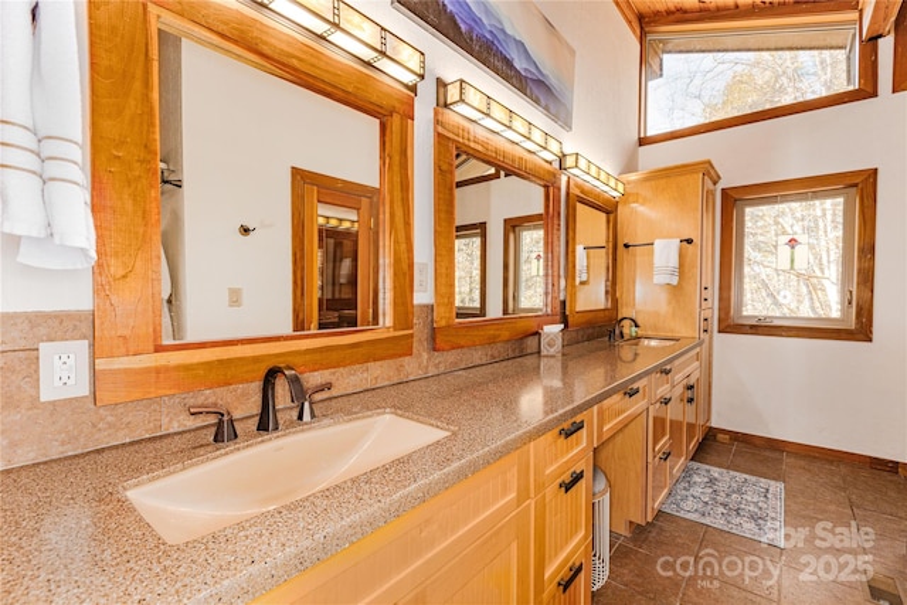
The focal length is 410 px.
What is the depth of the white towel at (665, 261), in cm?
296.9
